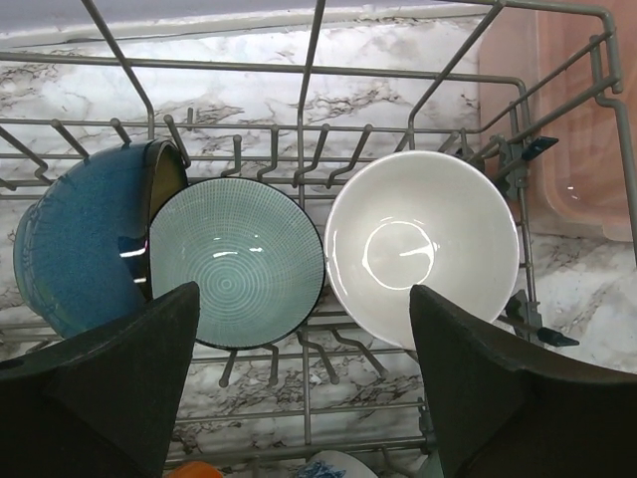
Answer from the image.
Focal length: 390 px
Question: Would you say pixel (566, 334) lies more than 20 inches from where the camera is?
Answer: Nope

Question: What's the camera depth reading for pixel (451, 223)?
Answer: 10.4 inches

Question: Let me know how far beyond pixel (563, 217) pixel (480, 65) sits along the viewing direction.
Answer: 4.7 inches

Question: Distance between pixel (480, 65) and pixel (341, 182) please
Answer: 6.9 inches

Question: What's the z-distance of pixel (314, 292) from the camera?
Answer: 10.0 inches

